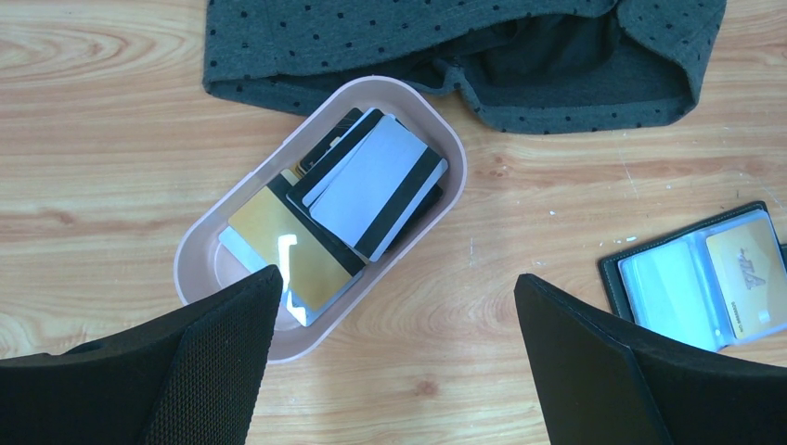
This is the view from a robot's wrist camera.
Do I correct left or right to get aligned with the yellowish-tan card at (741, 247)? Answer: right
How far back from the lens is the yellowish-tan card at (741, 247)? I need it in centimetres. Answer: about 31.3 cm
